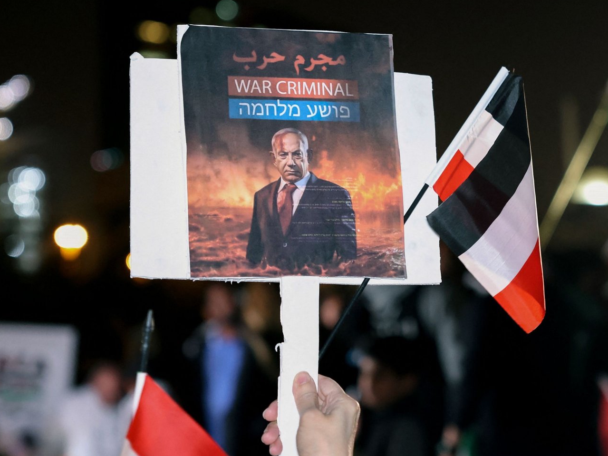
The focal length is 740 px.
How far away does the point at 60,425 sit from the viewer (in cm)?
357

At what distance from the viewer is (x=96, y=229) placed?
6177 mm

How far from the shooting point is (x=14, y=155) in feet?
21.4

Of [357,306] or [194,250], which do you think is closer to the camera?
[194,250]

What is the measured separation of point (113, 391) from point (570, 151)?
2274 millimetres

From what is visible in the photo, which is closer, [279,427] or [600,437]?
[279,427]

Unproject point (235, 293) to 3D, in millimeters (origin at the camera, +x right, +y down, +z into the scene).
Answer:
(-356, 342, 3879)

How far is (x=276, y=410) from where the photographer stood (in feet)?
3.23

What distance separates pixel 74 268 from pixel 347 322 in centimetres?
324

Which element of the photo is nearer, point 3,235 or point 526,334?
point 526,334

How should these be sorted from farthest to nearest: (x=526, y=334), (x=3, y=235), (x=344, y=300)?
1. (x=3, y=235)
2. (x=344, y=300)
3. (x=526, y=334)

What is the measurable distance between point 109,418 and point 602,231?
7.55 ft

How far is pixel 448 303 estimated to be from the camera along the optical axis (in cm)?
326

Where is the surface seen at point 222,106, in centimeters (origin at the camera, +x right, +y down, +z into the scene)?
(-10, -15, 89)

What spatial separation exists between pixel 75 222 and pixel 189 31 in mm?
5696

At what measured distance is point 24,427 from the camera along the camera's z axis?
12.1 feet

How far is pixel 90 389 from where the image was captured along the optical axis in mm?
3501

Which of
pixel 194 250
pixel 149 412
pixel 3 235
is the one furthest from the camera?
pixel 3 235

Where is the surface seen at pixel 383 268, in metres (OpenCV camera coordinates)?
(0.10, 0.05, 0.89)

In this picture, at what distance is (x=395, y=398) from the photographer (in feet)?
7.37

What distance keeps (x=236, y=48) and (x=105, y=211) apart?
566 centimetres

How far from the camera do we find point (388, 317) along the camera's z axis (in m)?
3.14

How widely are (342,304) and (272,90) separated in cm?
248
